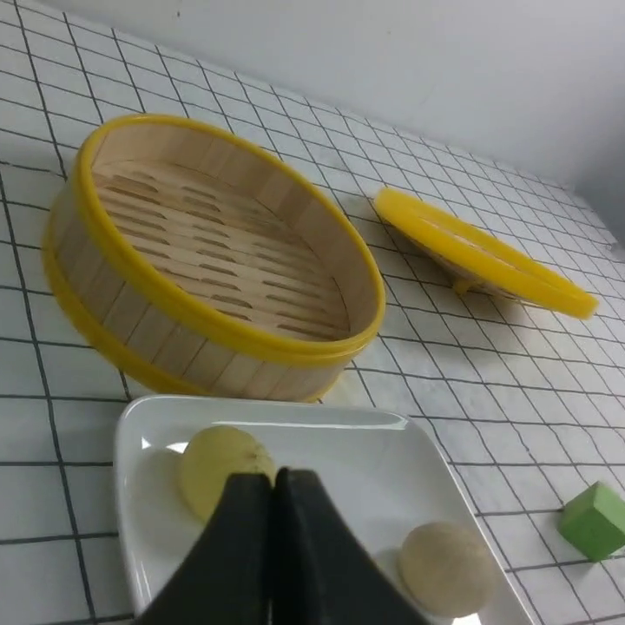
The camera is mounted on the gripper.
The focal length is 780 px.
**Question:** If someone assumed the round yellow-rimmed bamboo basket at [213, 272] was exactly as large as the cube at [598, 515], would they overestimate or underestimate the size of the round yellow-rimmed bamboo basket at [213, 272]?
**Answer:** underestimate

**Question:** Which would be easier to squeeze onto a nearly full shelf, the round yellow-rimmed bamboo basket at [213, 272] or the cube at [598, 515]?
**Answer:** the cube

**Question:** Cutting the print down the middle and keeping only the left piece, would you still have most of the round yellow-rimmed bamboo basket at [213, 272]?
**Answer:** yes

